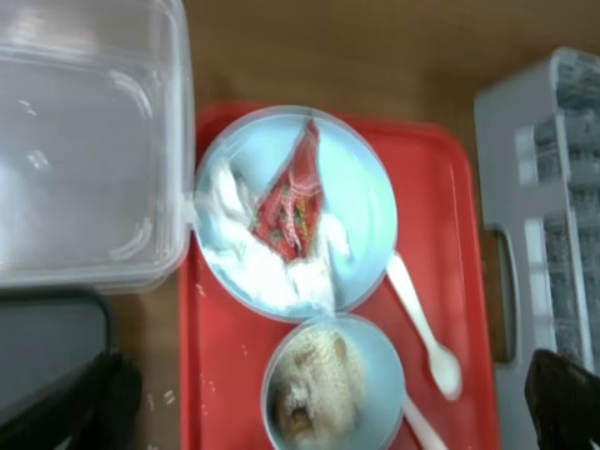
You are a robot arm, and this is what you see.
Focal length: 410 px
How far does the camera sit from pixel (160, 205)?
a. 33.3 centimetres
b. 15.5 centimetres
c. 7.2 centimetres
a
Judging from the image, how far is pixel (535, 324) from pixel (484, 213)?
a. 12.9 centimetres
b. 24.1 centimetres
a
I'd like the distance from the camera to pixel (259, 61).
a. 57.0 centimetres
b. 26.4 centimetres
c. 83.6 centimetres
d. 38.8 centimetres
d
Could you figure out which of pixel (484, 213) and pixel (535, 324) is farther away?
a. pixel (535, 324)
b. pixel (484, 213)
b
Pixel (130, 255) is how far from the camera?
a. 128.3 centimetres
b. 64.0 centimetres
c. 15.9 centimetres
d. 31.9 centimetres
d
